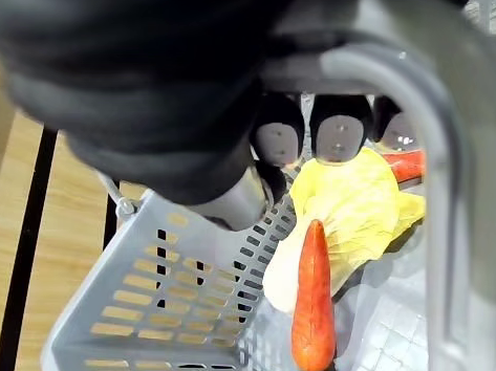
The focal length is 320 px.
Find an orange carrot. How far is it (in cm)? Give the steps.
Pixel: (314, 332)
Edges: (297, 297), (330, 297)
Size in pixels = 330 - 297 = 33 px
Physical size ~ 3.1 cm
Depth = focal length * physical size / size in pixels = 320 * 3.1 / 33 = 30.1 cm
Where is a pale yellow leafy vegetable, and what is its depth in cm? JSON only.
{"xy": [360, 204], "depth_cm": 29.8}
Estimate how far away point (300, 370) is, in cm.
31.6
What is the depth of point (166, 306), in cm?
30.0
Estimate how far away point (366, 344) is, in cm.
30.9
